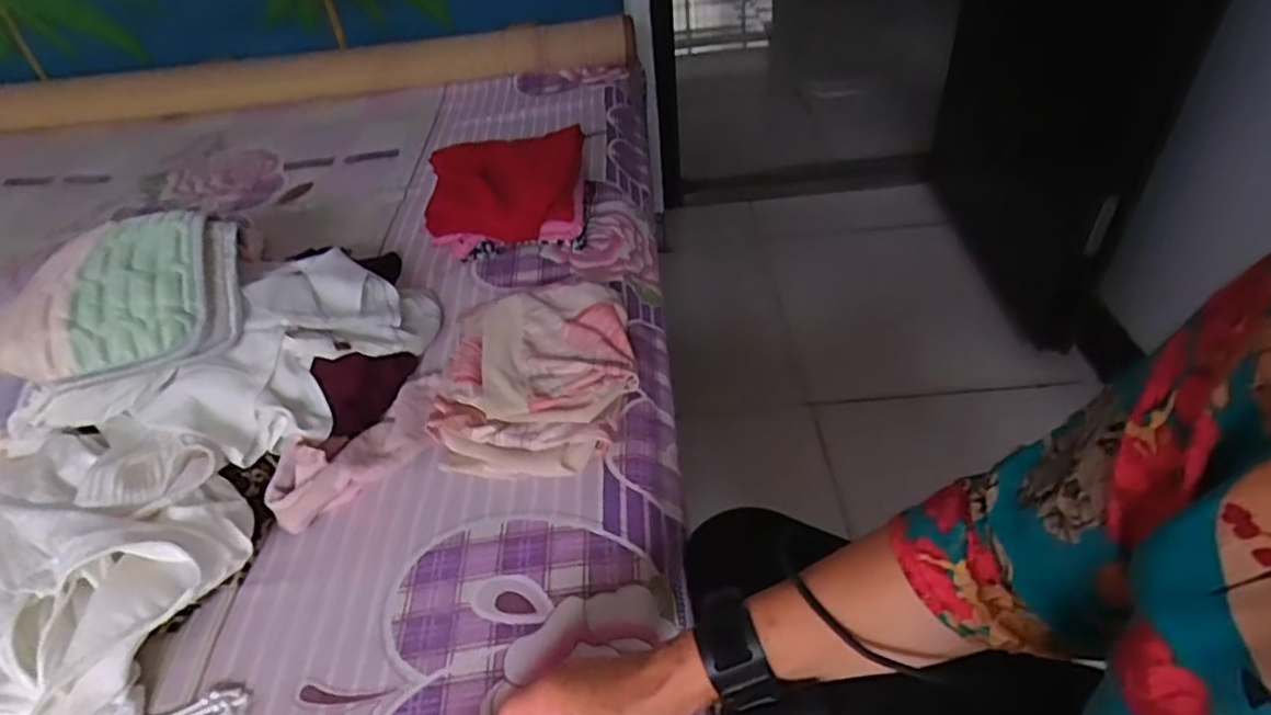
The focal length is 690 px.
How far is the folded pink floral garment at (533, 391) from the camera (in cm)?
72.9
